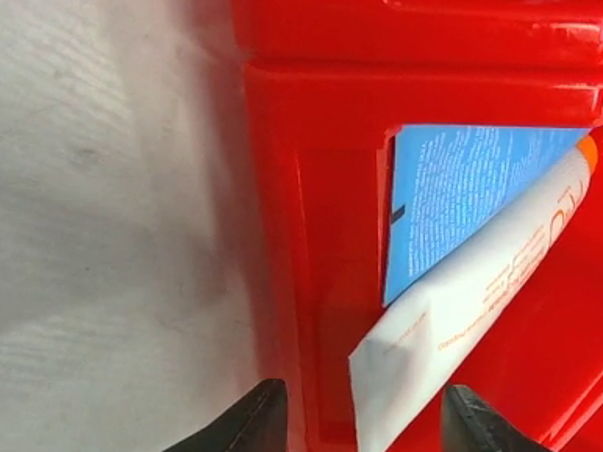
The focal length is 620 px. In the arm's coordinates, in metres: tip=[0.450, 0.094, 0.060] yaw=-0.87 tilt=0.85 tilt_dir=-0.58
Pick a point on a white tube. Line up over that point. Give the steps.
White tube: pixel (433, 324)
Where the gripper would land: (335, 374)
Offset right in the picture ≈ 0.030 m
Offset up in the picture ≈ 0.003 m
Picture right, in the arm's axes = (cos(yaw), sin(yaw)) = (cos(-0.87), sin(-0.87)) = (0.645, -0.764)
Picture up, in the arm's axes = (-sin(yaw), cos(yaw)) = (0.764, 0.645)
Move = offset right * picture right + offset up * picture up = 0.030 * (0.645, -0.764) + 0.003 * (0.764, 0.645) = (0.022, -0.021) m
Goal = tip + move = (0.450, 0.094) + (0.022, -0.021) = (0.472, 0.073) m
Length of the move = sqrt(0.022^2 + (-0.021)^2) = 0.030 m
Lined up before moving (within 0.02 m)? 0.030 >= 0.02, so no
